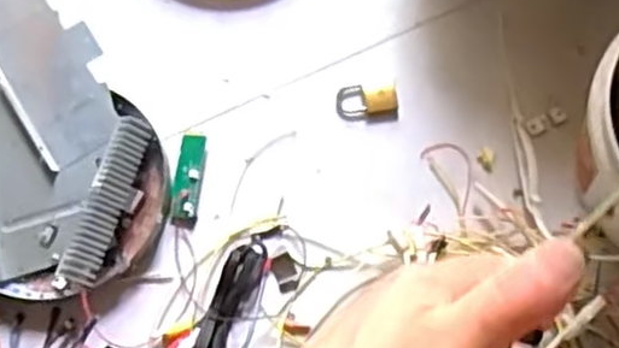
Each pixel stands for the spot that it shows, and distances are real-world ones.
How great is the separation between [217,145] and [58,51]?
0.581ft

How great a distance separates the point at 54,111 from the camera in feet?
2.620

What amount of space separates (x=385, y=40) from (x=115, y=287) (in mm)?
347

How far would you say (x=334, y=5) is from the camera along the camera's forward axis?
2.759 ft

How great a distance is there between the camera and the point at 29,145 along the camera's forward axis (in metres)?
0.795

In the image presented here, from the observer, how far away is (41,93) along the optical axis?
0.803m

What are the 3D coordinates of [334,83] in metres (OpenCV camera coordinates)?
(0.026, -0.090, 0.817)

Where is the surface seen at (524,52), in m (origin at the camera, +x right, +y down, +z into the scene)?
(0.213, -0.121, 0.806)

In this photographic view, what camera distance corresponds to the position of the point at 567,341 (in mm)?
711

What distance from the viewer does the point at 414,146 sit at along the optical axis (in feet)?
2.599

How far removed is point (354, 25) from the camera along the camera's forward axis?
0.832m

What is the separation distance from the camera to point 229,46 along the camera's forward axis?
2.723ft

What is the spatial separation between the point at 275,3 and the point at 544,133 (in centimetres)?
30.1

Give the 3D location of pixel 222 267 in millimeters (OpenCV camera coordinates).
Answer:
(-78, 84, 772)

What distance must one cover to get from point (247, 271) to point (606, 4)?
0.437 m

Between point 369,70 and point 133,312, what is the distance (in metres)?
0.316

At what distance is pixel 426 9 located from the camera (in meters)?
0.828

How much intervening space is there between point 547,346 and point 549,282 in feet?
1.418
